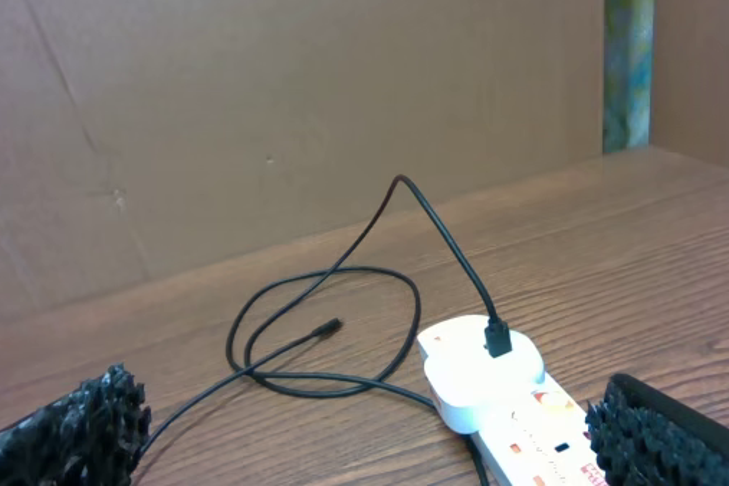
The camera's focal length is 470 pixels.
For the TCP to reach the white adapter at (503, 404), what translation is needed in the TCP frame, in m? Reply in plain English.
It needs 0.072 m right, 0.135 m down and 0.130 m forward.
